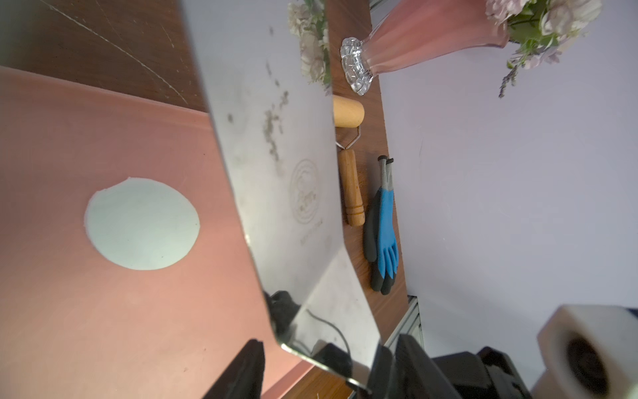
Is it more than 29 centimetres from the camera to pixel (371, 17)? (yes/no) yes
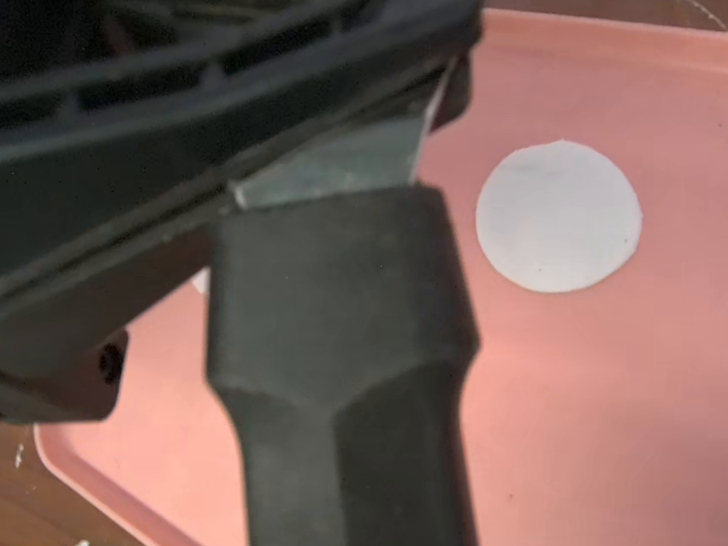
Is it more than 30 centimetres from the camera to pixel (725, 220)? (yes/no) no
